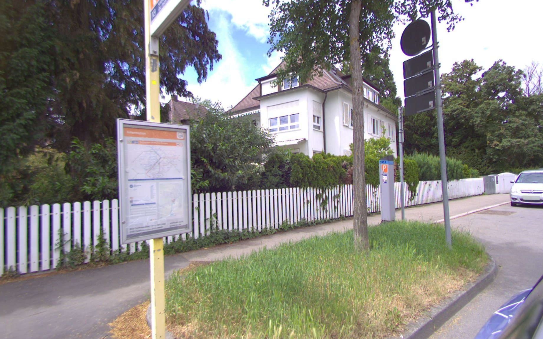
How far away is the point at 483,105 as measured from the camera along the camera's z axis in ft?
78.4

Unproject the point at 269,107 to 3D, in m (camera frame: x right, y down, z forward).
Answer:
(-0.13, -3.85, 18.78)

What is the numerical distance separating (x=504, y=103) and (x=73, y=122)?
2930 cm

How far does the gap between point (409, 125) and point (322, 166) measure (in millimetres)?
24182

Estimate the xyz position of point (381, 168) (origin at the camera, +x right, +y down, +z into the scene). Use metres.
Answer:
(2.98, -0.02, 7.93)

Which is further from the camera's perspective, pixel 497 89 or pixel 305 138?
pixel 497 89

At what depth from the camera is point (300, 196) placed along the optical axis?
8.31 metres

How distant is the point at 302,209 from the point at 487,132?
2583 cm

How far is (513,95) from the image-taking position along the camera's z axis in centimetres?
2392

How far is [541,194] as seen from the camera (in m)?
12.2

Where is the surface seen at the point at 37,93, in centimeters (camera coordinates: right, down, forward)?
(-396, -123, 490)

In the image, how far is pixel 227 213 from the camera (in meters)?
6.79

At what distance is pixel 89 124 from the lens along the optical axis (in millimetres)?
6693

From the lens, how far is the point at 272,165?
28.4 feet

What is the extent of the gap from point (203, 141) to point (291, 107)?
11.7 meters

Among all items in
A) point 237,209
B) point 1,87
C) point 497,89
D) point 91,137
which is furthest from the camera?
point 497,89

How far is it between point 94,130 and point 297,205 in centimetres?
537

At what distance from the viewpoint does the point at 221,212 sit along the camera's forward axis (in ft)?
21.6

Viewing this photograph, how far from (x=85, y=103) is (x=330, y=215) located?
7028 mm

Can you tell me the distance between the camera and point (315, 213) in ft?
28.3

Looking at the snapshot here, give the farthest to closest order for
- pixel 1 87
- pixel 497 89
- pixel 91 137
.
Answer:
pixel 497 89, pixel 91 137, pixel 1 87

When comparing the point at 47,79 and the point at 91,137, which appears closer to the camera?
the point at 47,79

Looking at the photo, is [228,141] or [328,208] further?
[328,208]
